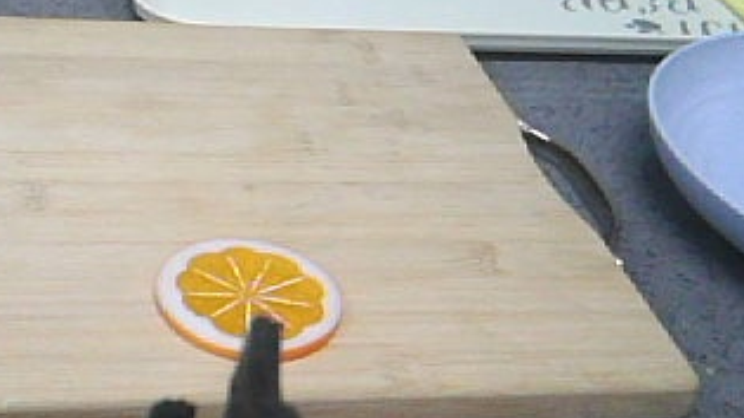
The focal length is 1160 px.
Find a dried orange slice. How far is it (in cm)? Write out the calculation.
Position in the image: (225, 282)
Endpoints: (157, 298), (338, 298)
Apparent size = 338 - 157 = 181 px
Physical size ~ 5.7 cm
Distance = focal length * physical size / apparent size = 1160 * 5.7 / 181 = 36.5 cm
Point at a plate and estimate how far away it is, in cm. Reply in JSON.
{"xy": [731, 93], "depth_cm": 53.3}
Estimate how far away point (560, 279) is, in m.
0.391
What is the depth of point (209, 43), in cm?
50.5
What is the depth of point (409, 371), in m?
0.342
